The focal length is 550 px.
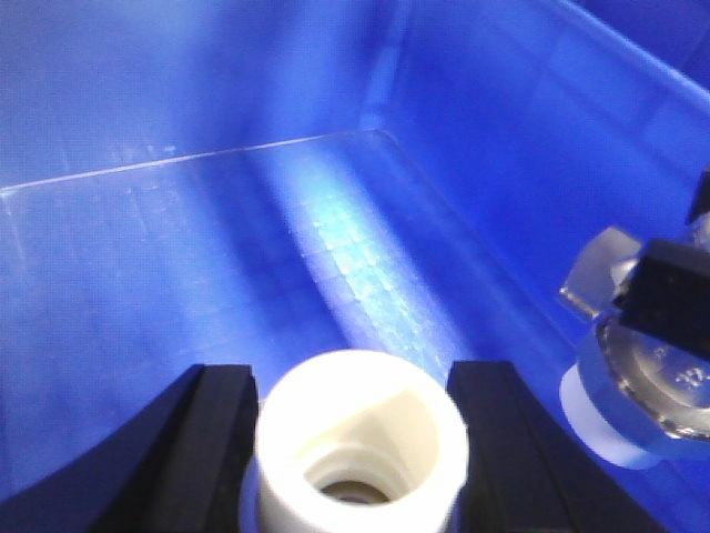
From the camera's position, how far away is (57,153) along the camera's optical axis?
341 millimetres

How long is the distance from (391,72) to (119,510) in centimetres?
39.5

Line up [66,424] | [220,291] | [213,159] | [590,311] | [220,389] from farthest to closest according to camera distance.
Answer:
[213,159]
[220,291]
[66,424]
[590,311]
[220,389]

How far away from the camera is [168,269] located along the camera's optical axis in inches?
12.82

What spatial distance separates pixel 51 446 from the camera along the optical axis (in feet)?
0.832

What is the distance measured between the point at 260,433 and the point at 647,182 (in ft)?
0.812

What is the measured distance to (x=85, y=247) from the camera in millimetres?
328

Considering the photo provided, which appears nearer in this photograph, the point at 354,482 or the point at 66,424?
the point at 354,482

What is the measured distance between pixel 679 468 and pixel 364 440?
0.257 meters

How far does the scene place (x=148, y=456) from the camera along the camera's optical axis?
78 millimetres

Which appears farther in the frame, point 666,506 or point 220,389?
point 666,506

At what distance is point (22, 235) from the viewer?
0.326 m

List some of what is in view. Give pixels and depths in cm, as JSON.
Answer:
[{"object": "blue box", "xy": [223, 222], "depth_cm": 35.7}, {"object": "valve", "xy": [361, 450], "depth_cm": 10.6}]

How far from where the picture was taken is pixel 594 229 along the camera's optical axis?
30.3 centimetres

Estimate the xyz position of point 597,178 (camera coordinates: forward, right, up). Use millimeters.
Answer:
(294, 136, 34)

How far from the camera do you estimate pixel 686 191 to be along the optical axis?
253 millimetres

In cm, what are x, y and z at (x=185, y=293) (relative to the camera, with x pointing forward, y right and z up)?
(31.6, -9.1, -3.0)

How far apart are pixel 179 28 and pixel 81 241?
14.0 cm
